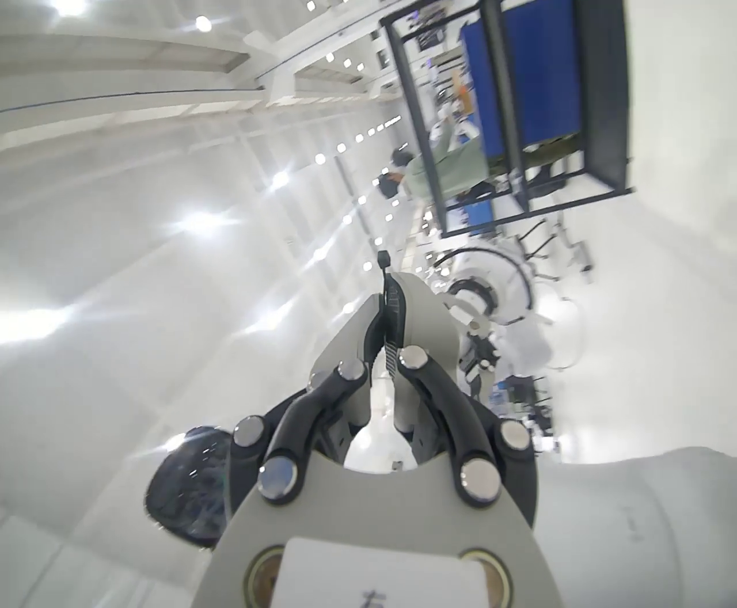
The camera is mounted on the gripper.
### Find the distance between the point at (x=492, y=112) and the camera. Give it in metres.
1.42 m, roughly.

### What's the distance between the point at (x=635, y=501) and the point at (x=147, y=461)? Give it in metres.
I get 3.95 m.

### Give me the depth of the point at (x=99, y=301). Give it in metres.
The camera is 2.63 m from the point at (x=99, y=301).

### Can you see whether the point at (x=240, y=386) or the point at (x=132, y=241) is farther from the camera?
The point at (x=240, y=386), by depth.

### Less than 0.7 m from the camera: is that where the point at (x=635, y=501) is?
yes

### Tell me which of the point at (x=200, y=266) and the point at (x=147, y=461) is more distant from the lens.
The point at (x=200, y=266) is further away.

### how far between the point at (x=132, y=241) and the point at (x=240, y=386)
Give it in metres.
approx 2.17 m

